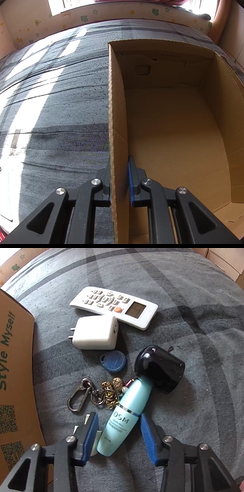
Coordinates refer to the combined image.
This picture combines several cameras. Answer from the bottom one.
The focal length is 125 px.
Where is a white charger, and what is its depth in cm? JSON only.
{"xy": [95, 334], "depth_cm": 13.2}
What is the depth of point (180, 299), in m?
0.141
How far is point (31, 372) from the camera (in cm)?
15.5
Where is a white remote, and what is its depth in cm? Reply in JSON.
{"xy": [114, 304], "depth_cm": 14.3}
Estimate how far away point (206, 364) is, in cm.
12.2
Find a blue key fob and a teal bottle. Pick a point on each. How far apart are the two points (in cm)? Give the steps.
Blue key fob: pixel (114, 362), depth ≈ 14.2 cm
Teal bottle: pixel (123, 421), depth ≈ 11.5 cm
Gap across the image ≈ 6.1 cm
Depth gap = 14.2 − 11.5 = 2.7 cm
Distance = √(gap across the image² + depth gap²) = √(6.1² + 2.7²) = 6.7 cm
